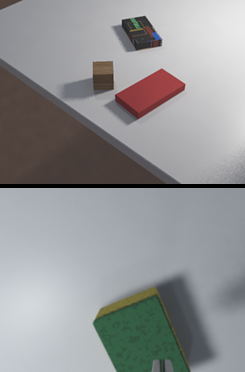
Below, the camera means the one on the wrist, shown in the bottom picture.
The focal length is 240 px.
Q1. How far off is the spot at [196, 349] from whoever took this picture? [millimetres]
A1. Around 235 millimetres.

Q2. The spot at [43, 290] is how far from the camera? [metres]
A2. Around 0.236 metres.

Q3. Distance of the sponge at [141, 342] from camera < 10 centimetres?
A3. No.

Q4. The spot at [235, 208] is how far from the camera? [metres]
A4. Around 0.201 metres.

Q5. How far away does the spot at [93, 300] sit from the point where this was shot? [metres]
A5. Around 0.233 metres.

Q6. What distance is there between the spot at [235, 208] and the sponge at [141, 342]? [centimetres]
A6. Around 14.5 centimetres.

